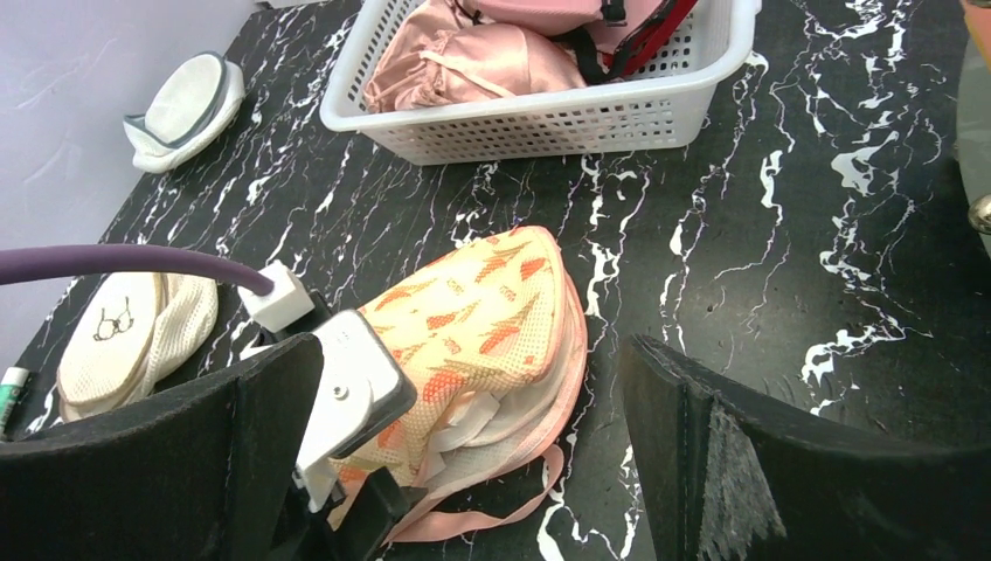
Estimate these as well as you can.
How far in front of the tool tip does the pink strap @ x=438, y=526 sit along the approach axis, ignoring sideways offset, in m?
0.013 meters
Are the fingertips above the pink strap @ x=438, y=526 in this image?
yes
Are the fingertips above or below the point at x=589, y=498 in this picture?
above
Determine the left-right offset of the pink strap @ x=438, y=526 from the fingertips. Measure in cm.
3.1 centimeters to the left
